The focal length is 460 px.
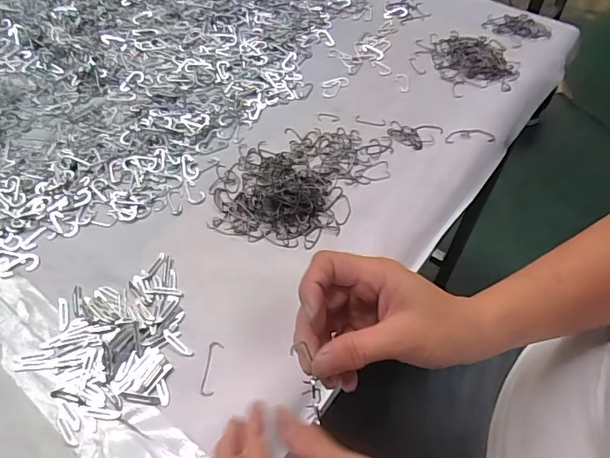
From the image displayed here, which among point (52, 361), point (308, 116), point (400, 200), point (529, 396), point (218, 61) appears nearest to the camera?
point (529, 396)

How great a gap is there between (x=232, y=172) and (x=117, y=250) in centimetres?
15.2

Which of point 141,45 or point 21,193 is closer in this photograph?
point 21,193

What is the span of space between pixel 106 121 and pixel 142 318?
29.2 centimetres

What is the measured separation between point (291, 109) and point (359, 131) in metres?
0.097

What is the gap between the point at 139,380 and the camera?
0.389 meters

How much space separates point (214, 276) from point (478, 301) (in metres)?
0.256

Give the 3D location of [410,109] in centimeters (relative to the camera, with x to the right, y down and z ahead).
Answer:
(13.7, -15.5, 59.8)

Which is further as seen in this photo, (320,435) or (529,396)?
(529,396)

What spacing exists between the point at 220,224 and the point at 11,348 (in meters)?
0.218

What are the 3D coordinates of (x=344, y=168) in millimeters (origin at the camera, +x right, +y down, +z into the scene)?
(46, -70, 535)

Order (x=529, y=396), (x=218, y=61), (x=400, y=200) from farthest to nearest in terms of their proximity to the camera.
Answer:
(x=218, y=61)
(x=400, y=200)
(x=529, y=396)

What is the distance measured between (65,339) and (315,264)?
271 millimetres

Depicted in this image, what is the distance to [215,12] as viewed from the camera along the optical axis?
28.16 inches

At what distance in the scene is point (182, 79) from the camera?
627 millimetres

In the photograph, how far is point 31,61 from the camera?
0.647 m

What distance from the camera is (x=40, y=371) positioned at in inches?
15.60

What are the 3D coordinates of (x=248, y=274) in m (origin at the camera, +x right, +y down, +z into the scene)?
(-0.056, 0.045, 0.457)

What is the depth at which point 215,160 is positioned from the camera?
0.544m

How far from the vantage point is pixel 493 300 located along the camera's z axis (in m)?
0.299

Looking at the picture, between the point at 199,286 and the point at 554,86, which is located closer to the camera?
the point at 199,286

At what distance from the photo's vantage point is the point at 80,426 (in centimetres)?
36.8

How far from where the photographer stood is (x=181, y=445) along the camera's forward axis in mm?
361
